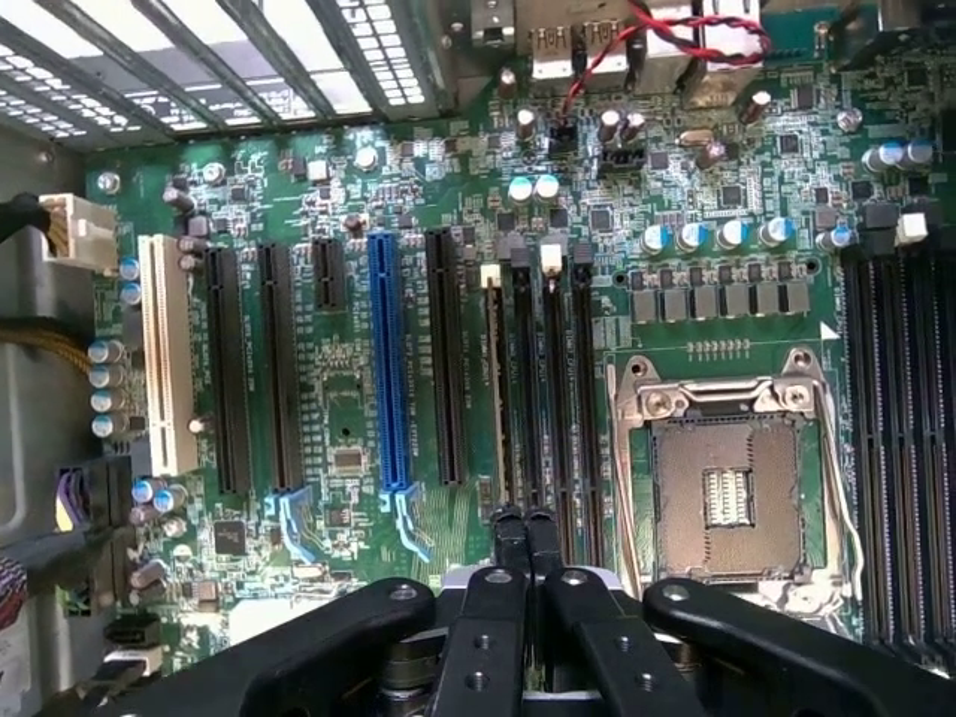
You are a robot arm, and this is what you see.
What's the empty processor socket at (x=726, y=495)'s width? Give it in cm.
4.6 cm
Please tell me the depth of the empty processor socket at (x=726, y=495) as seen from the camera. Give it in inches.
The camera is 8.1 in from the empty processor socket at (x=726, y=495).
